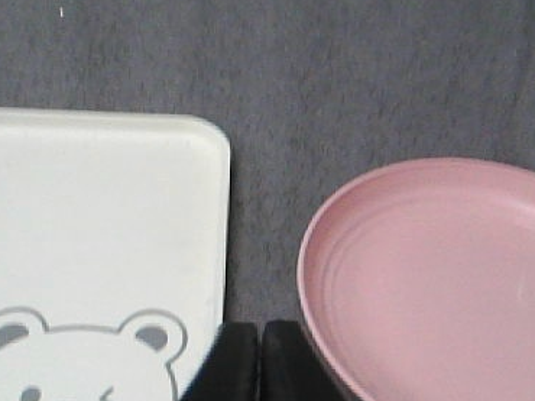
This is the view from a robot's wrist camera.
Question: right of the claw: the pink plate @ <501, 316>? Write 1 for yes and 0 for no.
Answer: 1

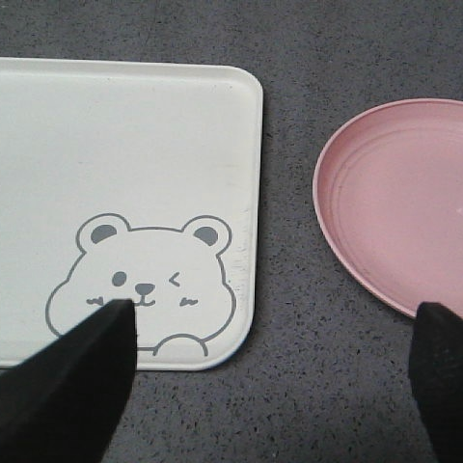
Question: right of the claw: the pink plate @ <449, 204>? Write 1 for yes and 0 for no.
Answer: 1

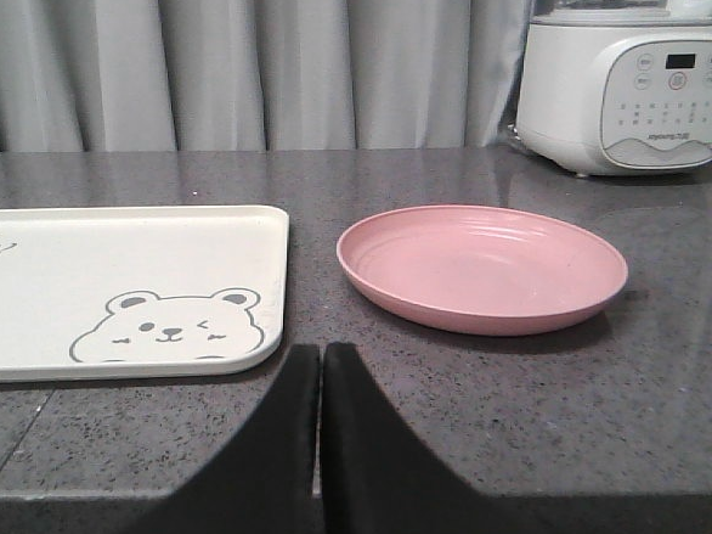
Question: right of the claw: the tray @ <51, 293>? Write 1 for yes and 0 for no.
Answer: 0

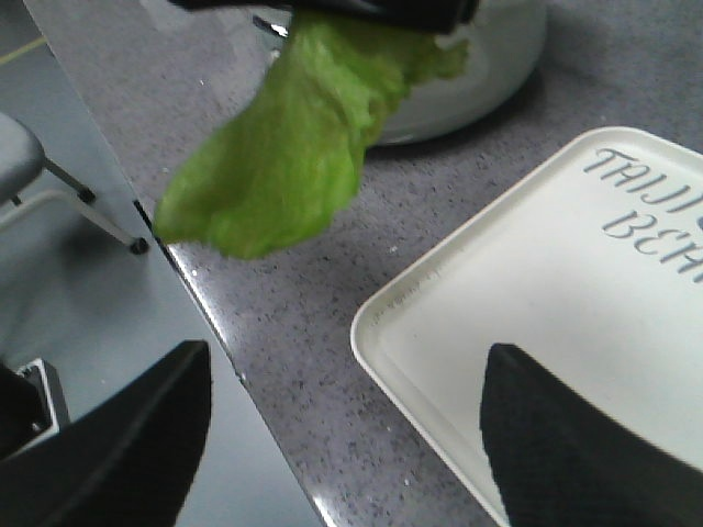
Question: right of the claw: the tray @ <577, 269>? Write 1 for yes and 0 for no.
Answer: 1

